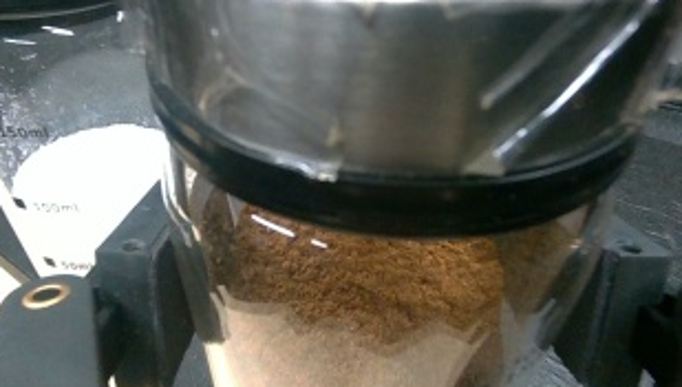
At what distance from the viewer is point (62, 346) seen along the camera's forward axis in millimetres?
55

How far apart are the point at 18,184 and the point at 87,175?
19mm

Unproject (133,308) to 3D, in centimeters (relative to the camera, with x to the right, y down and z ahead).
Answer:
(-3.0, 1.7, 6.9)

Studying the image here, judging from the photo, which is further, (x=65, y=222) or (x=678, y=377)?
(x=65, y=222)

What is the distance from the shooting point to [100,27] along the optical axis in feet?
0.336

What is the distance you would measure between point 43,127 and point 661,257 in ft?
0.412

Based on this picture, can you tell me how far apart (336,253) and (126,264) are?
1.31 inches

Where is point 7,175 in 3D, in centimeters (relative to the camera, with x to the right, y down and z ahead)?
(-8.4, -0.4, 11.5)

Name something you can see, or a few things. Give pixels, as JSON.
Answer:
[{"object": "brown jar", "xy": [387, 189]}]

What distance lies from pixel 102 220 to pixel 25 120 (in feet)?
0.105

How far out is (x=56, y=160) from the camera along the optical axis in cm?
11.3

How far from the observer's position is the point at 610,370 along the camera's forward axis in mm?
80

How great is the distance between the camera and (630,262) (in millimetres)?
73

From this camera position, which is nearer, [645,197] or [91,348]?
[91,348]

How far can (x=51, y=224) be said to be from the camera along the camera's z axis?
121 millimetres

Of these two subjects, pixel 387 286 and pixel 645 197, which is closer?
pixel 387 286

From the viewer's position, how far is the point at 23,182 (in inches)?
4.54

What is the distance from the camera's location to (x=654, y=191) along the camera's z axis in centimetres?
20.2
